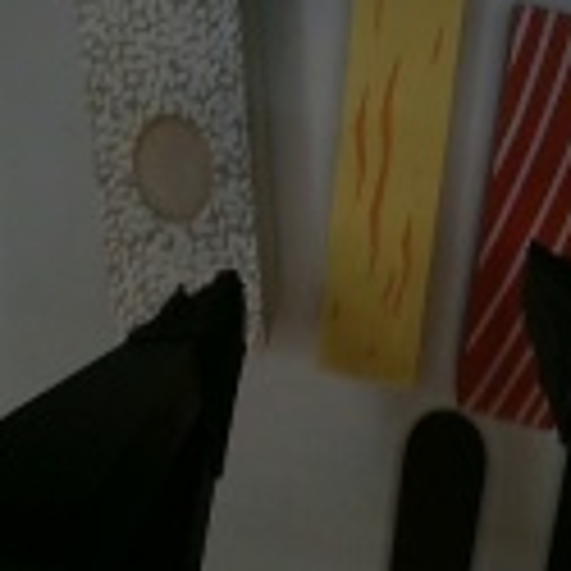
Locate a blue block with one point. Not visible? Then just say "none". none
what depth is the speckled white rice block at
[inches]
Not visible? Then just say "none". 6.2
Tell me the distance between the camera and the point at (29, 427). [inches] 3.7
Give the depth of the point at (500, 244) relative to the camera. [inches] 6.5
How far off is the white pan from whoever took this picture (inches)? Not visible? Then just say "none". none
